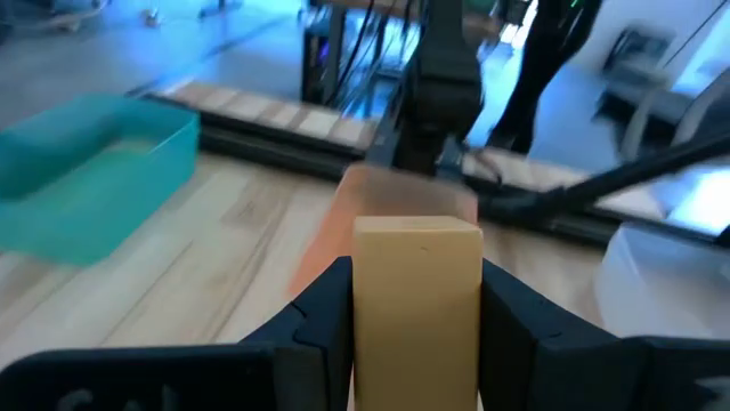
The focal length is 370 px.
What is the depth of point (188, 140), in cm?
38.4
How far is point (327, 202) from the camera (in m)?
0.420
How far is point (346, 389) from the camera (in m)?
0.086
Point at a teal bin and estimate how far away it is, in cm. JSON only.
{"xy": [97, 159], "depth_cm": 40.6}
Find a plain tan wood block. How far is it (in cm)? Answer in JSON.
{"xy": [416, 252], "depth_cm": 8.2}
